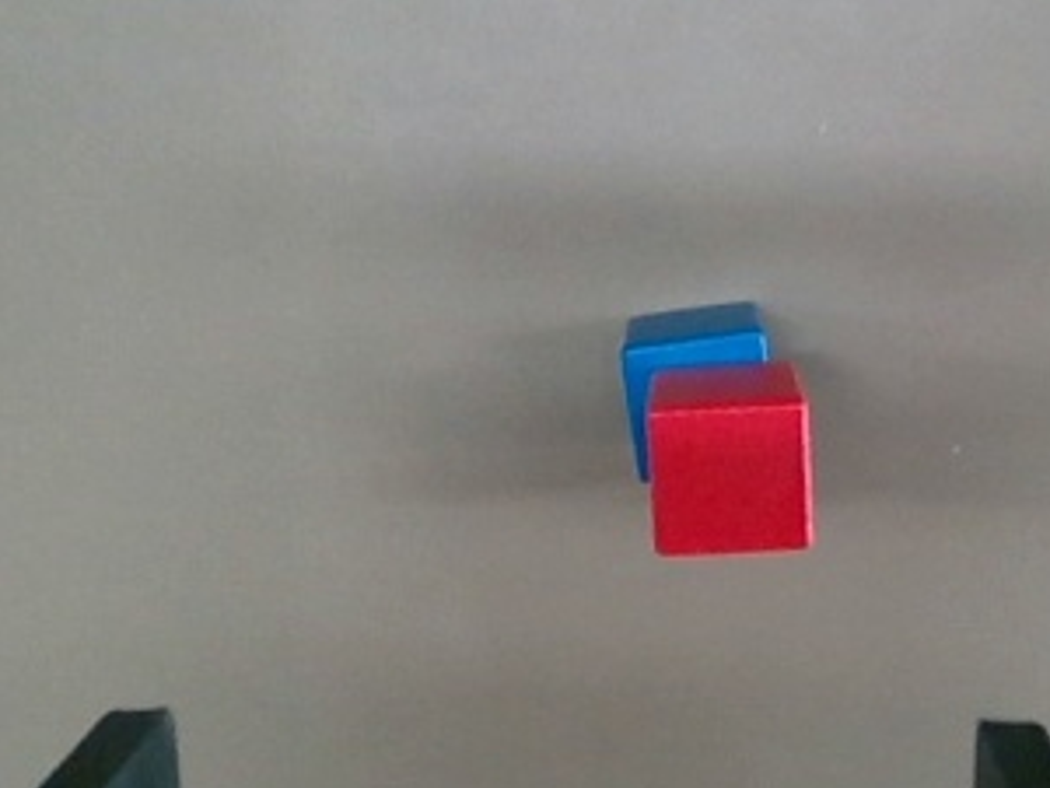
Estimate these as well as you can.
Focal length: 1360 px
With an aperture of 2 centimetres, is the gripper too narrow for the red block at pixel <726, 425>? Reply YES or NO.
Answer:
YES
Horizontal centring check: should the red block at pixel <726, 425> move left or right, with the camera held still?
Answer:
Left
